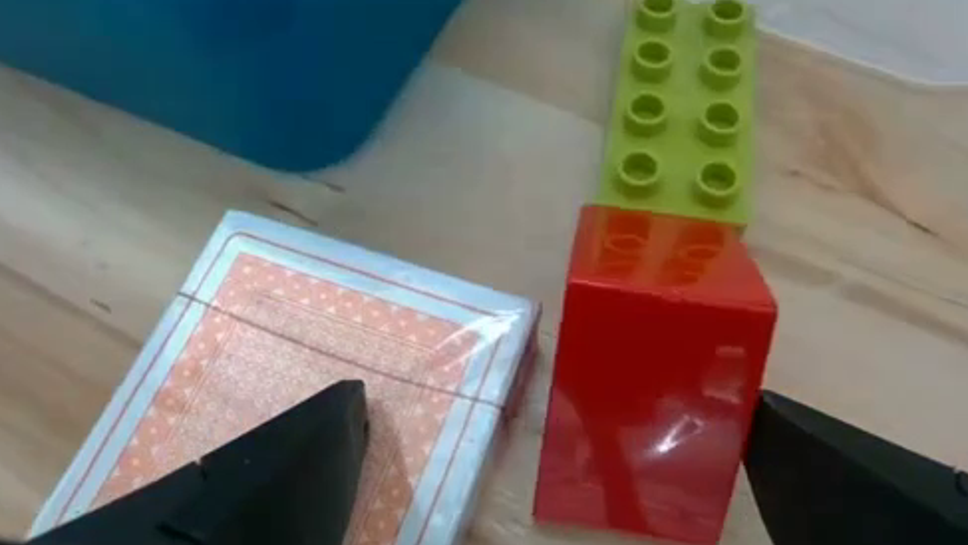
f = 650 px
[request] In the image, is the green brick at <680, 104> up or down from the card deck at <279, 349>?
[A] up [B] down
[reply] A
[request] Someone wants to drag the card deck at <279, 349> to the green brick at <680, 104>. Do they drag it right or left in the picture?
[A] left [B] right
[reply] B
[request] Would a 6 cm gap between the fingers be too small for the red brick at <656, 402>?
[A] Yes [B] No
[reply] B
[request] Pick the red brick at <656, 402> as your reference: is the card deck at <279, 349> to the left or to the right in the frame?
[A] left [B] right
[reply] A
